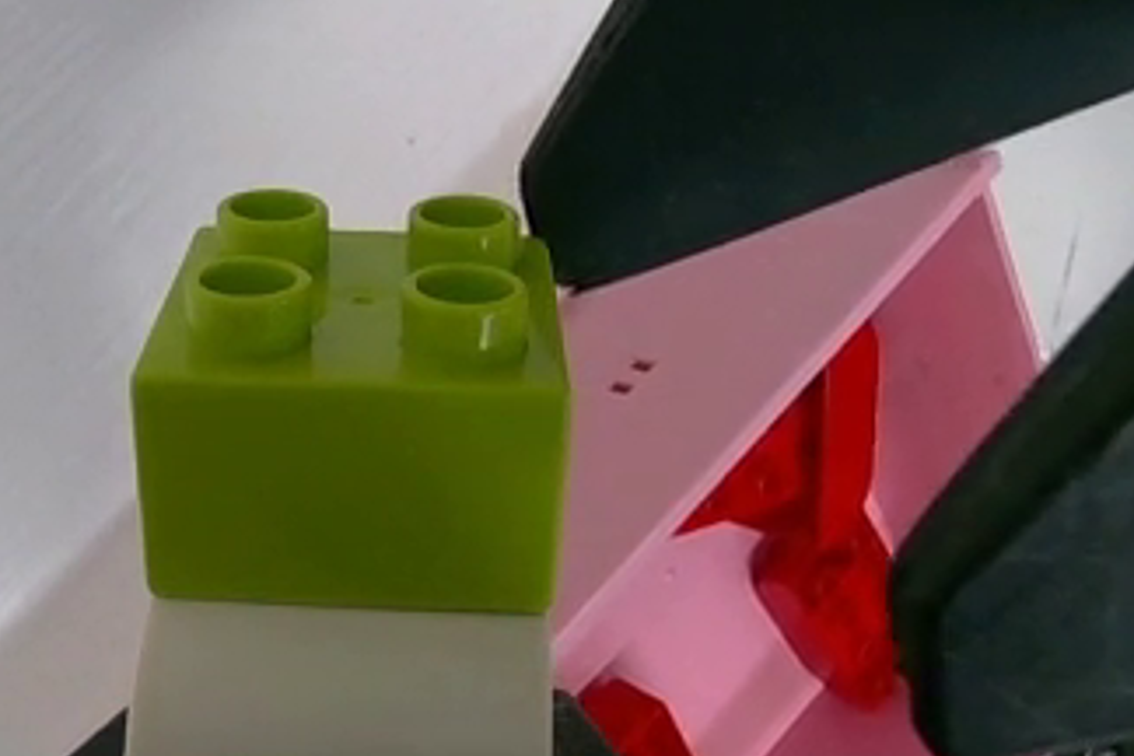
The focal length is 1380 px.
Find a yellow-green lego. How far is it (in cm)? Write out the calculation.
Pixel: (344, 390)
Edges: (134, 392), (567, 408)
Span in pixels = sqrt((567 - 134)^2 + (408 - 392)^2) = 433 px
True span ≈ 3.1 cm
Distance = focal length * true span / span in pixels = 1380 * 3.1 / 433 = 9.9 cm
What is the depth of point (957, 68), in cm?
12.2
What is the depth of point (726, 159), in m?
0.123
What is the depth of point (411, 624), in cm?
10.7
